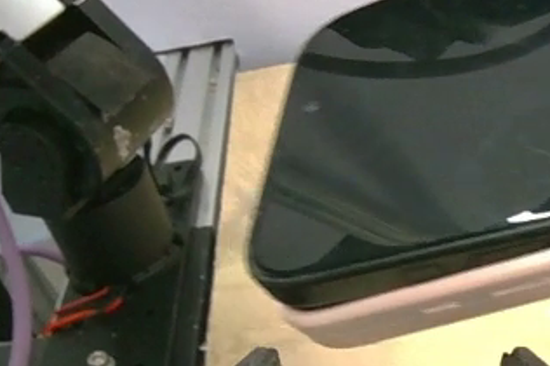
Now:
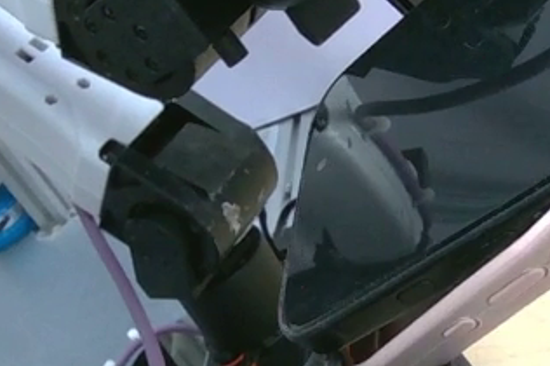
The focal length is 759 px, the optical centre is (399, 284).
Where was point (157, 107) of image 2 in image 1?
[57, 7]
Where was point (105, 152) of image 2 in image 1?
out of view
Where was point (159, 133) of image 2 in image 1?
[54, 36]
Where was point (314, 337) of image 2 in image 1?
moved
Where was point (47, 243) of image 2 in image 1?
out of view
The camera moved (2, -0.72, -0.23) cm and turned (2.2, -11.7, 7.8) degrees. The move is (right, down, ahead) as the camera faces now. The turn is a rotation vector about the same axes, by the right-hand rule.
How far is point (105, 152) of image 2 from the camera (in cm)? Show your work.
Same point in image 1: out of view, so can't triangulate
Depth by eye ~ 36.0 cm
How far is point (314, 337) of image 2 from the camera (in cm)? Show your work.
Same point in image 1: it moved, so can't triangulate
Depth by eye ~ 13.1 cm
